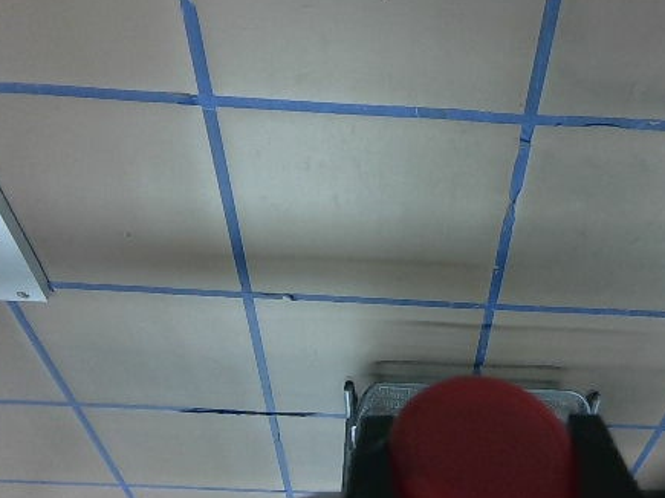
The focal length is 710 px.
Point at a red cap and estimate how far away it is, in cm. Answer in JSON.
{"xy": [483, 462], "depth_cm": 12.9}
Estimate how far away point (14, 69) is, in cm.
50.4
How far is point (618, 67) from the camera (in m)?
0.49
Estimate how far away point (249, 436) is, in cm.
90.6
